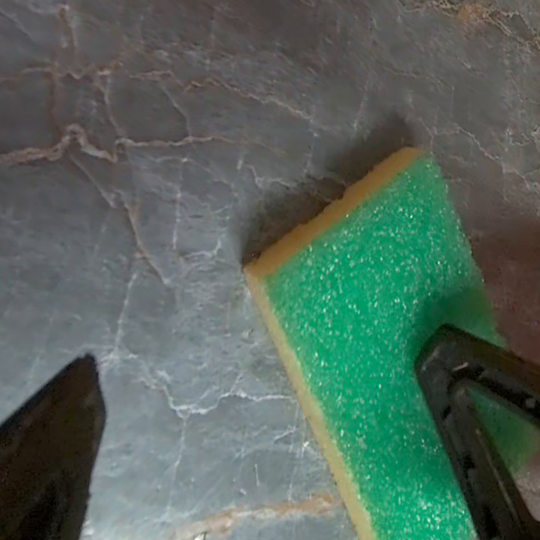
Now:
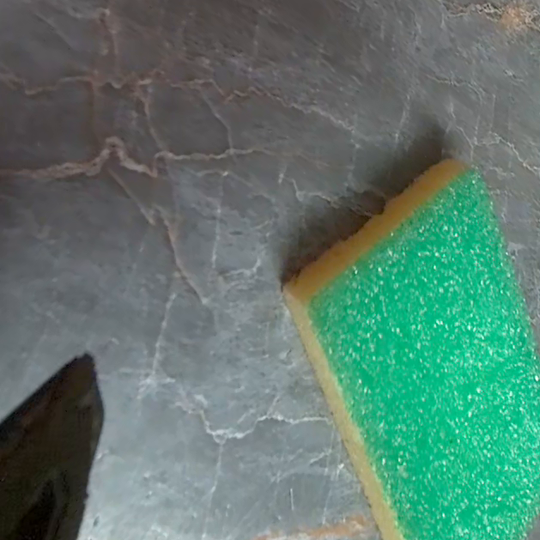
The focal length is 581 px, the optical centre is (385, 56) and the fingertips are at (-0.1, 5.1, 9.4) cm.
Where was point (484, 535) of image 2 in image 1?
[448, 509]
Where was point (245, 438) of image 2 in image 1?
[209, 413]
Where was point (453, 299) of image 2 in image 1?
[410, 277]
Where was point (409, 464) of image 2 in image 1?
[369, 437]
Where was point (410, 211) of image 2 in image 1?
[366, 194]
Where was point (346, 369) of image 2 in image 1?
[303, 342]
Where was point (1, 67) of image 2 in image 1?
out of view
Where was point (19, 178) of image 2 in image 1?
out of view
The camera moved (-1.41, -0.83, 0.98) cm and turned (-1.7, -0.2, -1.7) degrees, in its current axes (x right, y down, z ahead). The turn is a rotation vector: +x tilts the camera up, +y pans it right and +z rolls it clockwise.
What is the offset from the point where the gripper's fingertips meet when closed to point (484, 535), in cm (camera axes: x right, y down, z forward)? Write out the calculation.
Same point in image 1: (448, 509)
Lens distortion: small
Without the rotation = (448, 509) rotated by (1.7, 0.2, 1.7) degrees = (436, 484)
Parallax in y = 484 - 535 = -51 px
Pixels from centre = 484 - 56 = 428 px
Depth = (focal length × move down - pixels from centre × move ahead) / parallax = (581 × (-0.83) - 428 × 0.98) / (-51) = (-482.23 - 419.44) / (-51) = -901.67 / (-51) = 17.7 cm
Right of the camera ≈ 3.0 cm
Down from the camera ≈ 13.7 cm
Offset = (right, down, depth) - fingertips = (3.0, 13.7, 17.7) - (-0.1, 5.1, 9.4) = (3.1, 8.6, 8.3) cm
Is that point where the fingertips would close? no
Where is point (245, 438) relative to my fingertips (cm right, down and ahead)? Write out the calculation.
Same point in image 1: (209, 413)
Lens distortion: small
Without the rotation = (209, 413) rotated by (1.7, 0.2, 1.7) degrees = (204, 384)
Parallax in y = 384 - 438 = -54 px
Pixels from centre = 384 - 56 = 328 px
Depth = (focal length × move down - pixels from centre × move ahead) / parallax = (581 × (-0.83) - 328 × 0.98) / (-54) = (-482.23 - 321.44) / (-54) = -803.67 / (-54) = 14.9 cm
Right of the camera ≈ -3.6 cm
Down from the camera ≈ 9.2 cm
Offset = (right, down, depth) - fingertips = (-3.6, 9.2, 14.9) - (-0.1, 5.1, 9.4) = (-3.5, 4.1, 5.5) cm
Is that point where the fingertips would close? no
